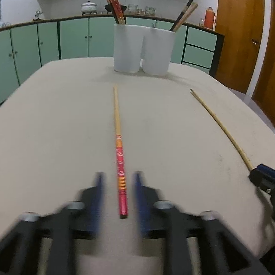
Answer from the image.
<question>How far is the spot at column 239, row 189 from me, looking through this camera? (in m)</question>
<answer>The depth is 0.14 m.</answer>
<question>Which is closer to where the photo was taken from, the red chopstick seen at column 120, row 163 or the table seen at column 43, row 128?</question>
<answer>The red chopstick is the nearer one.</answer>
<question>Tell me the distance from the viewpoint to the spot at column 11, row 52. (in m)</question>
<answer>Around 0.94 m.</answer>
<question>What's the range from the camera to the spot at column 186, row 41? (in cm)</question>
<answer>Depth: 151 cm.</answer>
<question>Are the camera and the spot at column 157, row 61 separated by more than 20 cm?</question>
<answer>yes</answer>
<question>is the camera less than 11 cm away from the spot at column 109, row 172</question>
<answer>no</answer>
